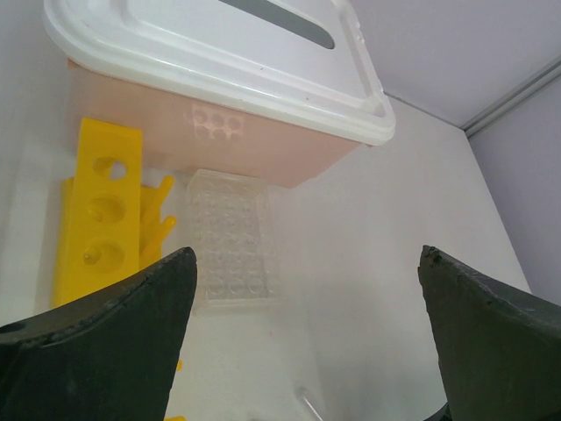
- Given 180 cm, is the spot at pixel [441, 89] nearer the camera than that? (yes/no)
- Yes
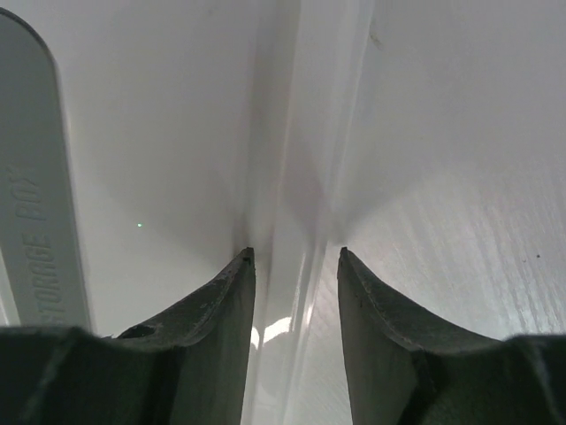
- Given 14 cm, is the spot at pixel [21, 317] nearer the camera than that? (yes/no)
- No
